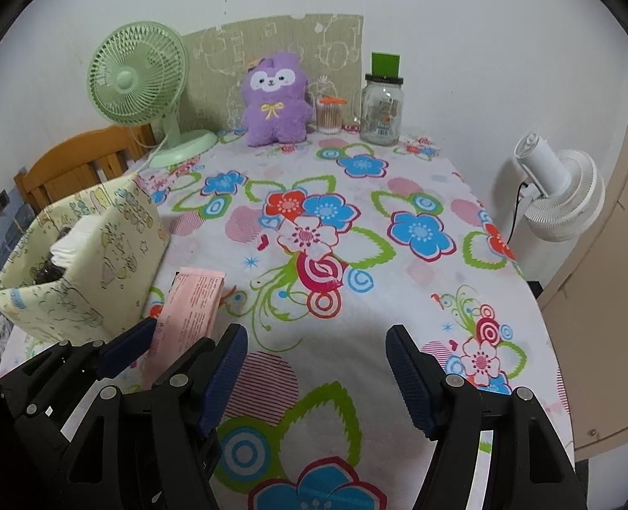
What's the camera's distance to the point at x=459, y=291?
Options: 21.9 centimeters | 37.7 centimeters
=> 21.9 centimeters
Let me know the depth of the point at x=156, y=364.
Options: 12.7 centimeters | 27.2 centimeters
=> 12.7 centimeters
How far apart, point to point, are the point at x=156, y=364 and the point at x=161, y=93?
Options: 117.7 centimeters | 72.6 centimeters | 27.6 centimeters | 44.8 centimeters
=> 44.8 centimeters
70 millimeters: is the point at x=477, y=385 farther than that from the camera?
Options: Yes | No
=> Yes
